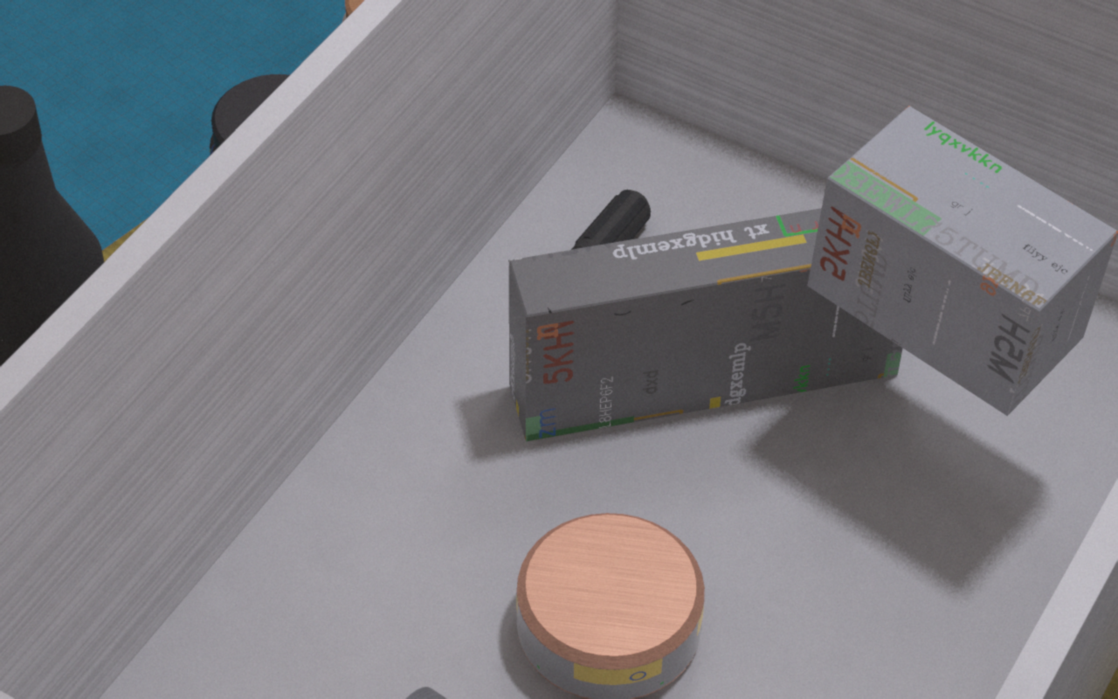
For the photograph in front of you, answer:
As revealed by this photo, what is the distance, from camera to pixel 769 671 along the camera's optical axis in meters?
1.06

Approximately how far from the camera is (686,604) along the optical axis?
3.415ft

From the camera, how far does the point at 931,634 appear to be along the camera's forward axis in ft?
3.52

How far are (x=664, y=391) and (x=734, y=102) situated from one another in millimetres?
202

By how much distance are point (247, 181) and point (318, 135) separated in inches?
2.06

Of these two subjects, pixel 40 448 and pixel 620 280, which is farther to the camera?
pixel 620 280

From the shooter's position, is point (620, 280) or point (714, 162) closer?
point (620, 280)

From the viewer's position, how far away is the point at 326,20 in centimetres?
273.0

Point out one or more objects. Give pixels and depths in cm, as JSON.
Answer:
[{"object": "box", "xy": [679, 327], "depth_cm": 110.5}]

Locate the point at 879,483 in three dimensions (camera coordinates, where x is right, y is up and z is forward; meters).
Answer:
(0.156, -0.065, 1.130)

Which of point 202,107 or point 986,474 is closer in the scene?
point 986,474

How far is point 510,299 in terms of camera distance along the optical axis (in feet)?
3.65

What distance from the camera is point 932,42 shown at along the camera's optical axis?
45.60 inches

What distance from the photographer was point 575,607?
1039 mm

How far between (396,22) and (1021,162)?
0.34m

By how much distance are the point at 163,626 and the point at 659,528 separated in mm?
233

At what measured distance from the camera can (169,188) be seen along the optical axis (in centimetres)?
254.8

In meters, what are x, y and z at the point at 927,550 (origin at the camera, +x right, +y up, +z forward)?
(0.175, -0.096, 1.104)
